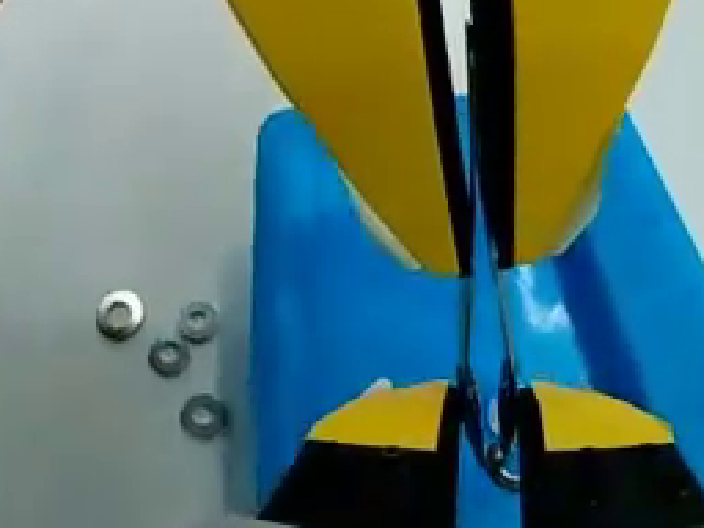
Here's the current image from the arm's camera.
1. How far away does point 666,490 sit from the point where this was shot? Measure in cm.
7.0 cm
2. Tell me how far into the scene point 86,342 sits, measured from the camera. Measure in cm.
20.0 cm
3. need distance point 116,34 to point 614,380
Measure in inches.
12.1 in
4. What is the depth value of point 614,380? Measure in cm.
17.4 cm
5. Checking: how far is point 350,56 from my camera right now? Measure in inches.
2.3 in
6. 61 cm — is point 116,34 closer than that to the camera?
Yep
